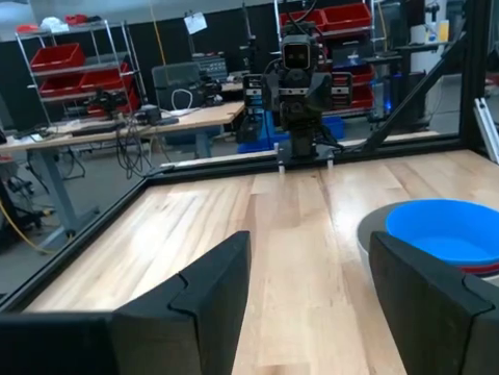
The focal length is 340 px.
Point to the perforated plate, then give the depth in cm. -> I don't see the perforated plate anywhere in the frame.
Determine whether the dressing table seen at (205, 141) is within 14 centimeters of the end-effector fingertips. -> I can't find the dressing table in this picture.
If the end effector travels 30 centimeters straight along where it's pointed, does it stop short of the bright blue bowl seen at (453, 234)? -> no
